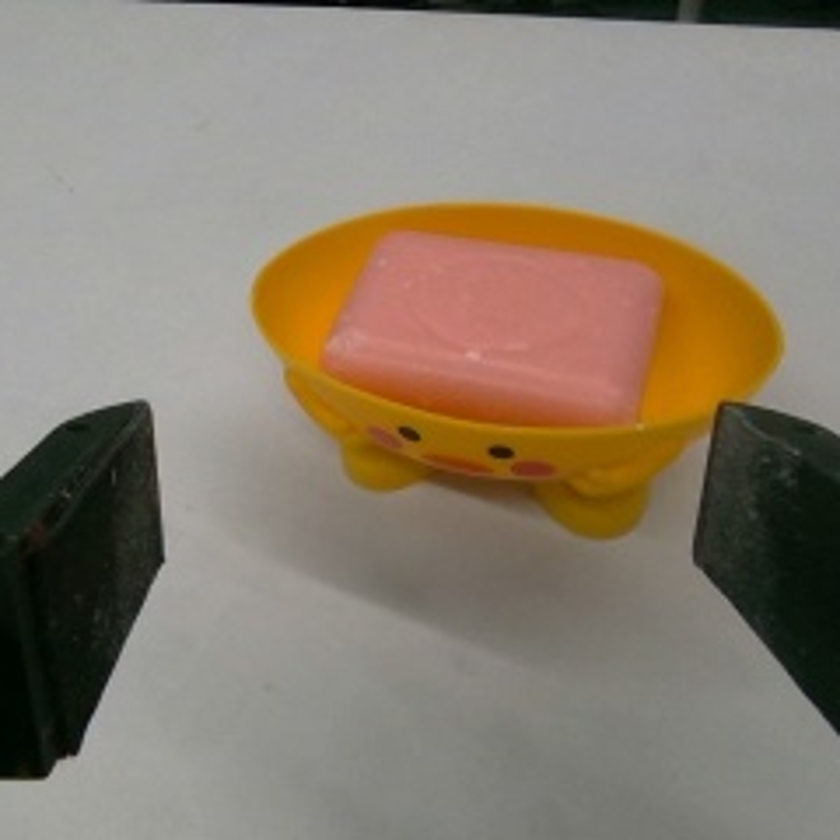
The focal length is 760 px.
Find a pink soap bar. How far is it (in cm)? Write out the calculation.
Location: (495, 330)
Edge pixels: (343, 310), (648, 354)
Apparent span = sqrt((648 - 343)^2 + (354 - 310)^2) = 308 px
Physical span: about 7.3 cm
Distance from the camera = focal length * physical span / apparent span = 760 * 7.3 / 308 = 18.0 cm
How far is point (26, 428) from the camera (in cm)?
26.1
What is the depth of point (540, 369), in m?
0.172
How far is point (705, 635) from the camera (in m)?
0.184
